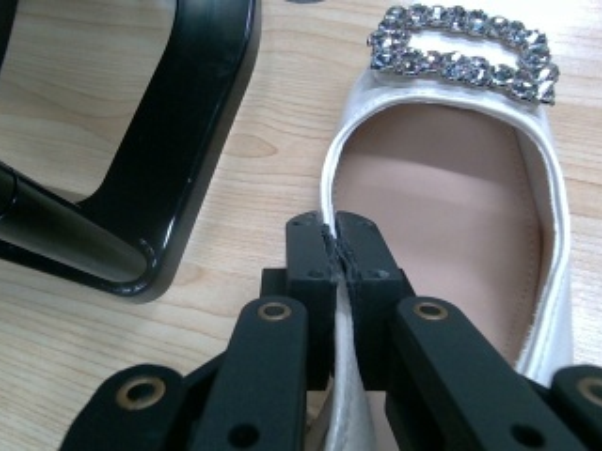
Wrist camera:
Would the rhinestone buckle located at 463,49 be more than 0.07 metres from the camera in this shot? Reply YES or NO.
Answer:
YES
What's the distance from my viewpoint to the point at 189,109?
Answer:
approximately 0.17 metres
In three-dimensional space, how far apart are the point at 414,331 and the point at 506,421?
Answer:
approximately 0.02 metres
